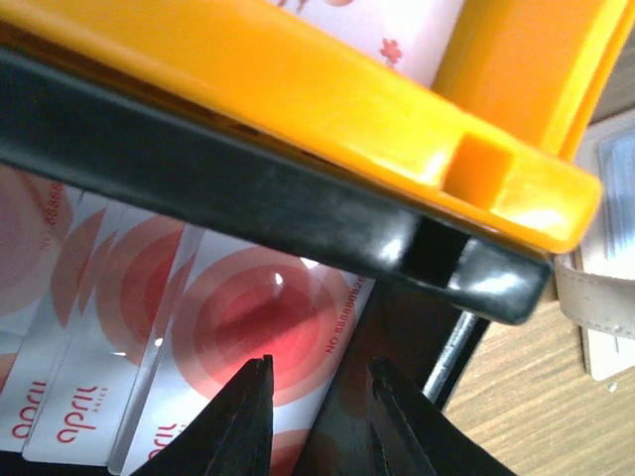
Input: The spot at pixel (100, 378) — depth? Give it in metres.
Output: 0.106 metres
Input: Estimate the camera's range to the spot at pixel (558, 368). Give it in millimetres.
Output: 159 millimetres
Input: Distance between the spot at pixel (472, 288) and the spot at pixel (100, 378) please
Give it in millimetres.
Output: 100 millimetres
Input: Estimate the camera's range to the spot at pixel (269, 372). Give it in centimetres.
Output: 9.2 centimetres
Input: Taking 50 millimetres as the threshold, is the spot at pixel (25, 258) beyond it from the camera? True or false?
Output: true
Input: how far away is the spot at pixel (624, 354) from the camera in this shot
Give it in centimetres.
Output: 15.9 centimetres
